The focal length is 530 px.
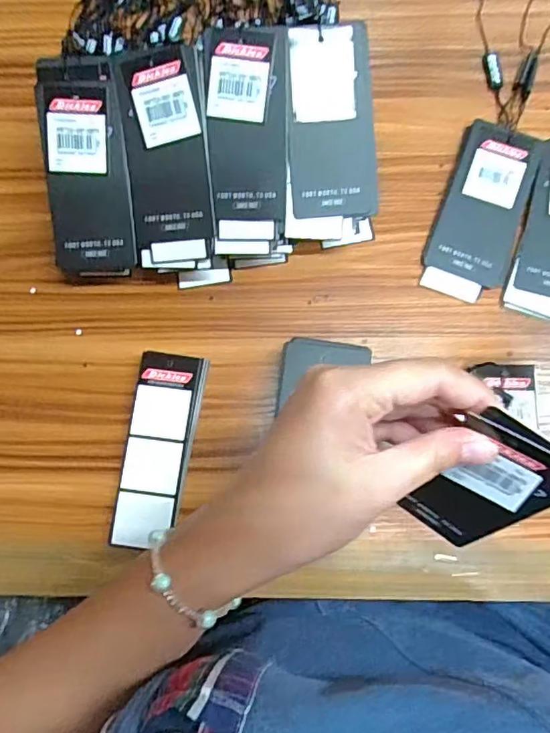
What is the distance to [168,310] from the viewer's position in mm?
359

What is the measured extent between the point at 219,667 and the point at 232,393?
0.166 meters

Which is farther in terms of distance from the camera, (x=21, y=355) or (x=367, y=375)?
(x=21, y=355)

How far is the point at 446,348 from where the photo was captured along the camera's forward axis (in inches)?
13.72

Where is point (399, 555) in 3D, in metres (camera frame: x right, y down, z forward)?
(0.077, 0.116, 0.328)

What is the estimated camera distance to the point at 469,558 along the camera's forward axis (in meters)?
0.325

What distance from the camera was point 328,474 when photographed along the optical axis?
0.200 meters

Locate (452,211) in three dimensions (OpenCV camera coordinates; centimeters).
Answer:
(11.9, -10.4, 35.7)

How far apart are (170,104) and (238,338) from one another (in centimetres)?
14.7

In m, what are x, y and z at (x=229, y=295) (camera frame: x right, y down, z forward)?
(-0.031, -0.048, 0.361)

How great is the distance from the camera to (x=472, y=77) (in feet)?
1.269

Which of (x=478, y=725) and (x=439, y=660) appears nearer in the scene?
(x=478, y=725)

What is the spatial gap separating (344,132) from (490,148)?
108mm

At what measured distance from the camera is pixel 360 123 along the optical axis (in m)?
0.326

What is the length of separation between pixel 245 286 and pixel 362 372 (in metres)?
0.177

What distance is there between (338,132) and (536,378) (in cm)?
19.9

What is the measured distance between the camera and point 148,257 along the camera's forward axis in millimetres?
340

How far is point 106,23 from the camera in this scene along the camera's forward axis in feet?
1.308

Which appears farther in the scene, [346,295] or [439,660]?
[346,295]

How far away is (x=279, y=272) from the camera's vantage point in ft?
1.195

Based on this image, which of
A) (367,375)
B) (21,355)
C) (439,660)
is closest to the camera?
(367,375)

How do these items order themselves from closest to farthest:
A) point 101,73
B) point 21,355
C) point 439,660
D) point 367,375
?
point 367,375
point 439,660
point 101,73
point 21,355

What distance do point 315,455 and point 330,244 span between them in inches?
8.03
